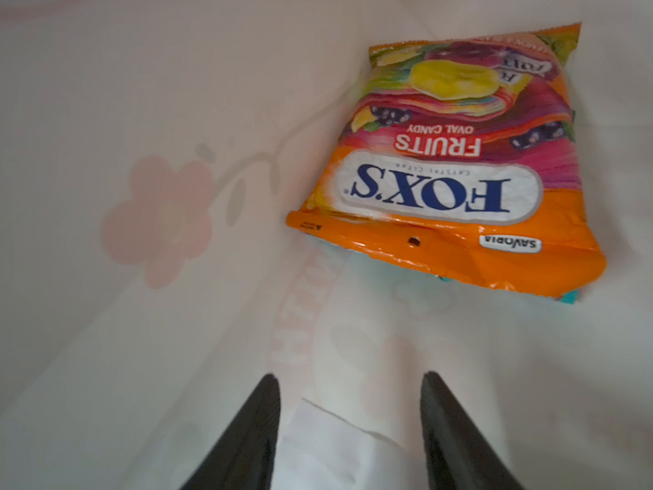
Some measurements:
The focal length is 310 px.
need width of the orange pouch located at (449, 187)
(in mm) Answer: 122 mm
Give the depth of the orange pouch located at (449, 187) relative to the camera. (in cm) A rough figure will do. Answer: 14 cm
